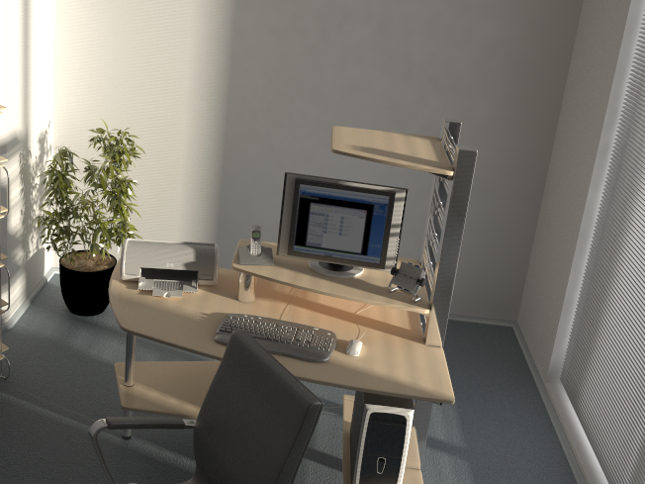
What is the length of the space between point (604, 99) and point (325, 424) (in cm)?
211

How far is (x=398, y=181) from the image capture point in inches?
211

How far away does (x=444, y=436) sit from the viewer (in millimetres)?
4370

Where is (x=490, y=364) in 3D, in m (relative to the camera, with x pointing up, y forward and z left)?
(-0.70, 5.13, -0.96)

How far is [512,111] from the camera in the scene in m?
5.18

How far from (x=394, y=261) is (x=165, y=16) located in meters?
2.23

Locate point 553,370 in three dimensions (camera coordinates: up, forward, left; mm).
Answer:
(-696, 4880, -1251)

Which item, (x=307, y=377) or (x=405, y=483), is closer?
(x=307, y=377)

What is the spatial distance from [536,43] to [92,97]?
262 centimetres

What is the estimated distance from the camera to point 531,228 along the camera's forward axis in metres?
5.44

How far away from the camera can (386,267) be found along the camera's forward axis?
3788 mm

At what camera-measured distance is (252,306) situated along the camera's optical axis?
378 cm

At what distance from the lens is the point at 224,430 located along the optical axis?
9.15 ft

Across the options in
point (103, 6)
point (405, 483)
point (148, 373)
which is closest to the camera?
point (405, 483)

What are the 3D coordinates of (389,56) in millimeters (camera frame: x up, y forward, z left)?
(1073, 5081, -386)

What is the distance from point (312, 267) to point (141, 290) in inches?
29.5

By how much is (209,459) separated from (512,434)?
2103 mm

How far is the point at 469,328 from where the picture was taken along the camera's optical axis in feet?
18.2

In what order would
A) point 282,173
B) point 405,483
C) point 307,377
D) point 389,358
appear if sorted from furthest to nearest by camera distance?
1. point 282,173
2. point 405,483
3. point 389,358
4. point 307,377

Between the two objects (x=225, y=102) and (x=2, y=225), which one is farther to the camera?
(x=225, y=102)

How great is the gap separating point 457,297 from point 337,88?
1535 millimetres

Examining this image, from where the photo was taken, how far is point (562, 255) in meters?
4.84

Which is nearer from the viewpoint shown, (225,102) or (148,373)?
(148,373)
